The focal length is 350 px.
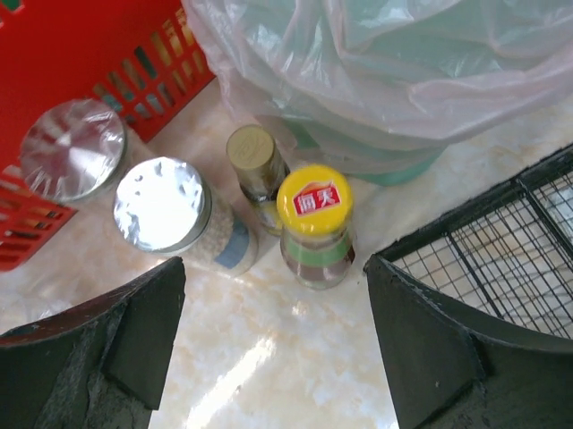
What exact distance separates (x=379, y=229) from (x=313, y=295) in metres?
0.09

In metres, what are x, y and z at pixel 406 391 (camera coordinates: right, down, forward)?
(0.036, 0.051, 0.103)

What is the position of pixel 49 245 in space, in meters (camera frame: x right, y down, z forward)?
(-0.249, 0.029, 0.365)

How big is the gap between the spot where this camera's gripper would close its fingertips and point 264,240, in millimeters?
193

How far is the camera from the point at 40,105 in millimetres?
250

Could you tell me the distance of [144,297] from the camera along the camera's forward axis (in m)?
0.10

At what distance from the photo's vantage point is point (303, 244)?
0.17 m

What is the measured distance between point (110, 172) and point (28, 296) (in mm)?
242

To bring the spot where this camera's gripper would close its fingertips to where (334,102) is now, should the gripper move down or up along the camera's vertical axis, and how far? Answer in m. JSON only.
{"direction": "up", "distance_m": 0.063}

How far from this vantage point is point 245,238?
28.9cm

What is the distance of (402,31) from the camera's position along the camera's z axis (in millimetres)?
108

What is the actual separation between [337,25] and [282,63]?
0.02m

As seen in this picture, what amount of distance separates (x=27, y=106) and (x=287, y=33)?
0.720 feet

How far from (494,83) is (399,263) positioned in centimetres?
22.4

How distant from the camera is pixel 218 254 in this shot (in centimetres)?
24.7

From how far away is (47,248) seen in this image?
36.5cm

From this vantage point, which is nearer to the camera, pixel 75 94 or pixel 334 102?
pixel 334 102

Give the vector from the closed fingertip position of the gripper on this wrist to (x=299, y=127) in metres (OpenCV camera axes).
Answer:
(0.012, -0.080, 0.083)

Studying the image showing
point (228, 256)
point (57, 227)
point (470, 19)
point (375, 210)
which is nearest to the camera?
point (470, 19)

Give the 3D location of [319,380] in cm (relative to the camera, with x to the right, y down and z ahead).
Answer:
(2.8, 14.2, 30.3)

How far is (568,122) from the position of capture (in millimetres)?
336

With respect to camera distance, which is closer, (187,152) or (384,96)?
(384,96)

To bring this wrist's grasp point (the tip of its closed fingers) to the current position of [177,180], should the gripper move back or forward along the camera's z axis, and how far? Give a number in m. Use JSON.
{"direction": "forward", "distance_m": 0.054}

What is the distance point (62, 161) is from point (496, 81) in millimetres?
226

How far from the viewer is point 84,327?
0.08 meters

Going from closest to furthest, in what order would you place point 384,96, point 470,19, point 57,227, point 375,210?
point 470,19 → point 384,96 → point 375,210 → point 57,227

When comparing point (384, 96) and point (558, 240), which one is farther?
point (558, 240)
